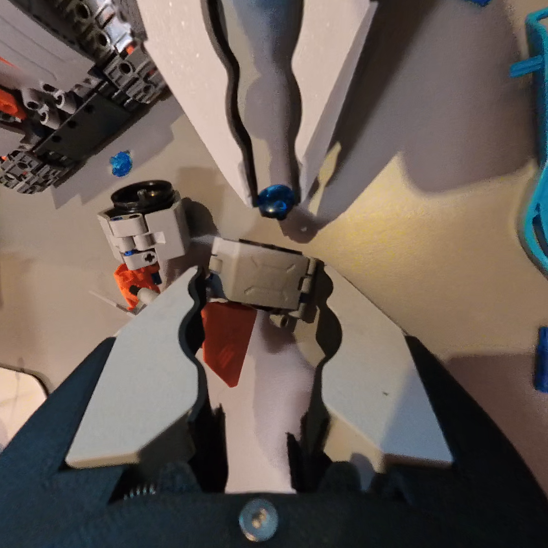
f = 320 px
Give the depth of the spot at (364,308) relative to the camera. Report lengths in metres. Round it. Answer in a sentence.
The spot at (364,308) is at a depth of 0.10 metres.

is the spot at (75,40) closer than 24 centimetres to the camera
Yes.

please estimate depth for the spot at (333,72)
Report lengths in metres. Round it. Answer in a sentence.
The camera sees the spot at (333,72) at a depth of 0.10 metres.

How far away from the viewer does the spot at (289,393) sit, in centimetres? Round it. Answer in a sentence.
The camera is separated from the spot at (289,393) by 16 centimetres.

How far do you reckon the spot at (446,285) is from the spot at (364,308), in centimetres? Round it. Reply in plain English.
Straight-line distance, the spot at (446,285) to the spot at (364,308): 5 centimetres.

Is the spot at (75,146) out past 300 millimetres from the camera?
No.

